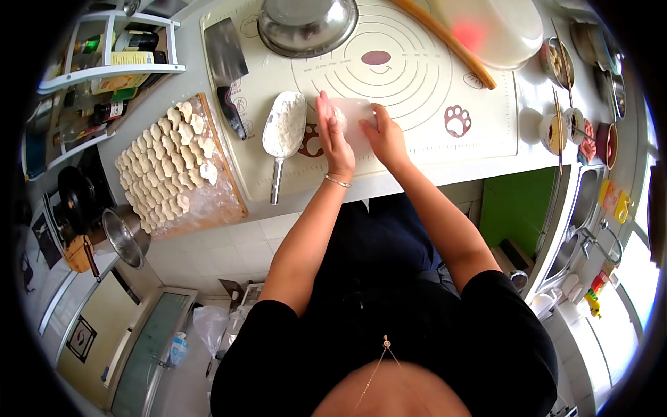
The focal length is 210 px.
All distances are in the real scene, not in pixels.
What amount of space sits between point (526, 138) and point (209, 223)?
884 mm

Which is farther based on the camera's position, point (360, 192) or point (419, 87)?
point (360, 192)

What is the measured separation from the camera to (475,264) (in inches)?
10.19

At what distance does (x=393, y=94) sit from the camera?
363 millimetres

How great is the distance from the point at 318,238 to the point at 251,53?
395mm

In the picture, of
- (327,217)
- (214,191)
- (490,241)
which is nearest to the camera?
(327,217)

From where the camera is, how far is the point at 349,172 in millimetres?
370

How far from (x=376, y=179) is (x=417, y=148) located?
0.375 feet

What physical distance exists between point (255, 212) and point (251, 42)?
393 millimetres

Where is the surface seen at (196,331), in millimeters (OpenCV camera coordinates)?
(-1072, 878, 1140)

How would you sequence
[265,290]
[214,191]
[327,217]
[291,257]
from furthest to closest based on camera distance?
[214,191] > [327,217] > [291,257] > [265,290]

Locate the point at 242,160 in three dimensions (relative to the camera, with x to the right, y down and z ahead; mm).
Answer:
(-215, -119, 429)

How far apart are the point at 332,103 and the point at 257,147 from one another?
0.181 meters

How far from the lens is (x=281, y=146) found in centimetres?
39.0

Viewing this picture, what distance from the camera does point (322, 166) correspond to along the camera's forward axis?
1.452 ft

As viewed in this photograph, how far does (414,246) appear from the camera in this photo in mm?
402

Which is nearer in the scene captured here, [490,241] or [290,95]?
[290,95]

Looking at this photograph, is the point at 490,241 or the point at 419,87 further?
the point at 490,241

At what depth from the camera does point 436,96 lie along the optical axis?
358mm

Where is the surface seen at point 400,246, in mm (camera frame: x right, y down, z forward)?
(117, 63, 395)

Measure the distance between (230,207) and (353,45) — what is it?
0.446m

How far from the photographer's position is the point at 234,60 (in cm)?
42.9

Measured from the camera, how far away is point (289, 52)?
31.5 cm
